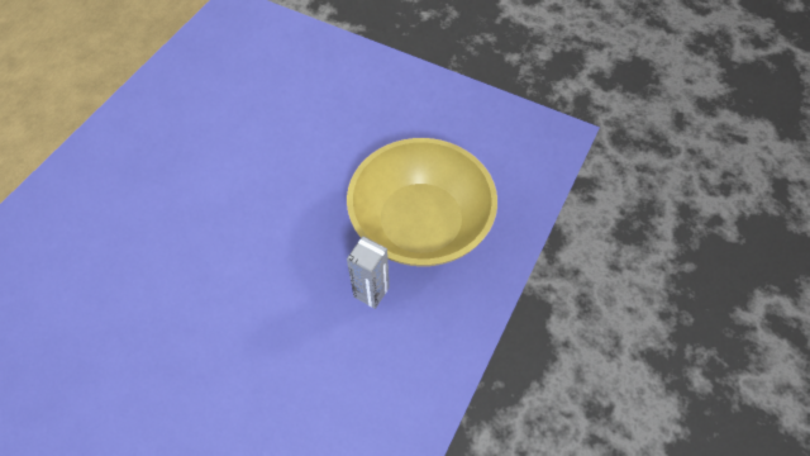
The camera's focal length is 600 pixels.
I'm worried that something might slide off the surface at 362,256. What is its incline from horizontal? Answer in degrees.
1 deg.
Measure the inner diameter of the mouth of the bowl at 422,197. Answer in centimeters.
9.2 cm.
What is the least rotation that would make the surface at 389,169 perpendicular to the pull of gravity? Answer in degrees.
53 deg.
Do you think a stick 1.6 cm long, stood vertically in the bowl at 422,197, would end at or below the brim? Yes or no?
Yes.
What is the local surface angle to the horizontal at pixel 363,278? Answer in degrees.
90 deg.
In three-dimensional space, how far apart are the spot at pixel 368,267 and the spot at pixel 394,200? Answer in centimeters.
9.3 cm.
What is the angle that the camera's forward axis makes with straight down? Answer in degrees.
30 deg.
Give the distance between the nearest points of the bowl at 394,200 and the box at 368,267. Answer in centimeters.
0.5 cm.
